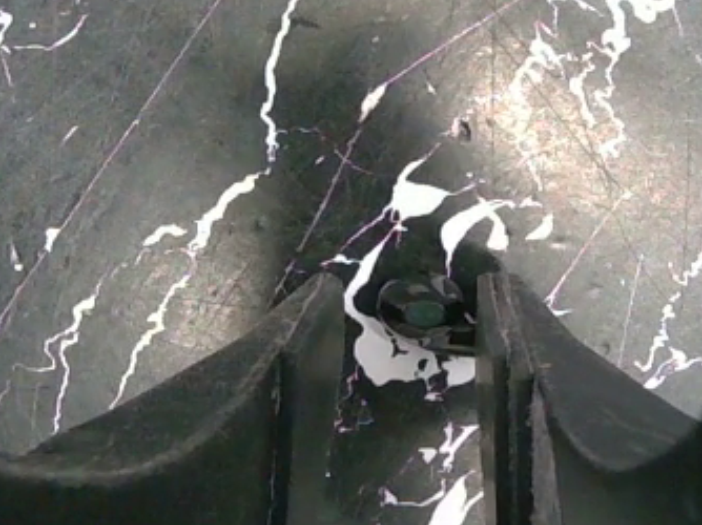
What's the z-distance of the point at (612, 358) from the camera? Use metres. 0.157 m
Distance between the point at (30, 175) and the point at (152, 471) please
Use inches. 4.6 in
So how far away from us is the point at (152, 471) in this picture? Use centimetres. 5.2 cm
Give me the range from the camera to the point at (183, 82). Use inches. 5.9 in
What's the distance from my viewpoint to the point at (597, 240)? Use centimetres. 15.2 cm
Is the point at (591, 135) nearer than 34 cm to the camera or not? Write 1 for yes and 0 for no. 1
